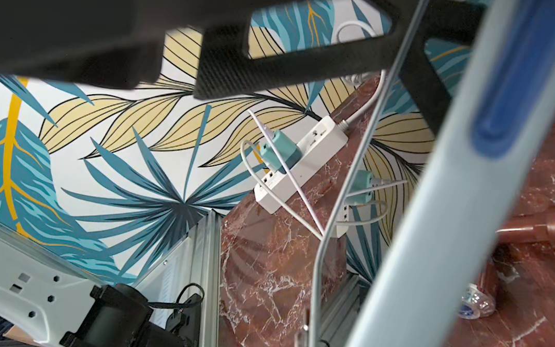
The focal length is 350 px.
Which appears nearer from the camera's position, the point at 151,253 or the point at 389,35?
the point at 389,35

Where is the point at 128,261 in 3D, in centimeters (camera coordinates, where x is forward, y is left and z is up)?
(75.8, 31.4, -17.6)

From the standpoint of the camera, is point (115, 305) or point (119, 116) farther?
point (119, 116)

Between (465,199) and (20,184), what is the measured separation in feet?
2.556

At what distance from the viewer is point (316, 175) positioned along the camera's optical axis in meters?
0.507

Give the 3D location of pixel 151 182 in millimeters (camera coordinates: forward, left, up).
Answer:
(684, 236, -17)

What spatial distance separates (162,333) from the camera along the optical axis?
1.406 feet

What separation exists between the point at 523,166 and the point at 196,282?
1.890 feet

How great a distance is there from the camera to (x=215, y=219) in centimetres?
71.0

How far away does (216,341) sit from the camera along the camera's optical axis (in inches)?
17.27

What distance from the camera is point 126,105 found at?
0.616 metres

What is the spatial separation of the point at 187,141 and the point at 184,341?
330 millimetres

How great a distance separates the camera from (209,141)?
0.660 meters

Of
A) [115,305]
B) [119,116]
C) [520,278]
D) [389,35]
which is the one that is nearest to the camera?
[389,35]

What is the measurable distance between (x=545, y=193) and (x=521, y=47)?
27.6 centimetres

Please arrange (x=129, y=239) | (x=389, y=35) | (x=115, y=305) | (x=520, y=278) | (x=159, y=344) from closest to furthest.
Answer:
(x=389, y=35) → (x=520, y=278) → (x=115, y=305) → (x=159, y=344) → (x=129, y=239)

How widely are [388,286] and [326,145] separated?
0.462 m

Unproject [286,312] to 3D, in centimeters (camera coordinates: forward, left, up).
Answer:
(37.8, -1.0, -14.4)

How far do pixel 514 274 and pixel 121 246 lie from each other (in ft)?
2.328

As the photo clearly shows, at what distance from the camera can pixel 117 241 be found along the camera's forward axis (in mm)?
734

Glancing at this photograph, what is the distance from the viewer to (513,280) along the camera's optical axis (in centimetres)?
22.6

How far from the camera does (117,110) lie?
61.8 centimetres

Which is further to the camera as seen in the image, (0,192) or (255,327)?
(0,192)
